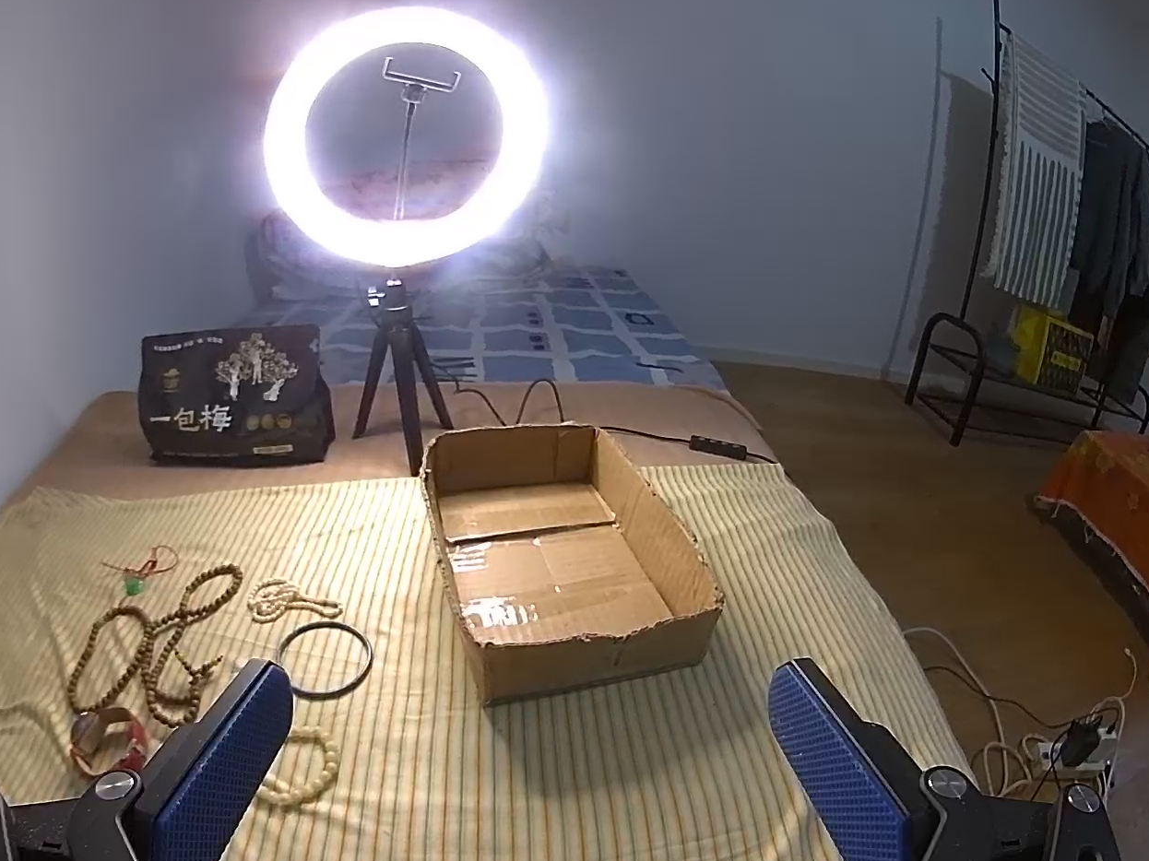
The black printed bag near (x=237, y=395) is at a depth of 565 mm.
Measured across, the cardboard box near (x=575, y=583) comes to 192 mm.
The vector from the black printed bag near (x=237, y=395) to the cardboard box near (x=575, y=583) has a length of 422 mm.
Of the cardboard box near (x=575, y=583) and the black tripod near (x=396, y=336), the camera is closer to the cardboard box.
